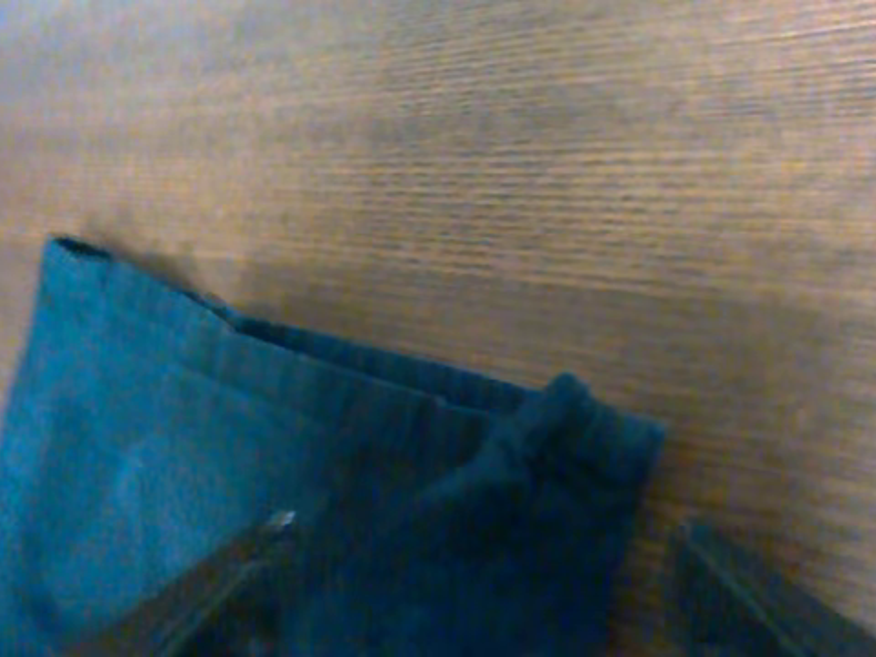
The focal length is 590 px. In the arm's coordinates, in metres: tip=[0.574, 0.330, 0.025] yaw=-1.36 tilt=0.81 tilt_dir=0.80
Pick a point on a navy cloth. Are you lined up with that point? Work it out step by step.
Navy cloth: pixel (199, 418)
Going straight down, the gripper lands at: (540, 530)
Gap right in the image: about -0.110 m
Gap up in the image: about 0.024 m
Image right, in the arm's axes = (cos(yaw), sin(yaw)) = (cos(-1.36), sin(-1.36)) = (0.209, -0.978)
Image up, in the arm's axes = (-sin(yaw), cos(yaw)) = (0.978, 0.209)
Move = gap right * image right + gap up * image up = -0.110 * (0.209, -0.978) + 0.024 * (0.978, 0.209) = (0.000, 0.113) m
Goal = tip + move = (0.574, 0.330) + (0.000, 0.113) = (0.574, 0.443) m
Length of the move = sqrt(0.000^2 + 0.113^2) = 0.113 m
Lined up (within 0.02 m)? 0.113 >= 0.02, so no
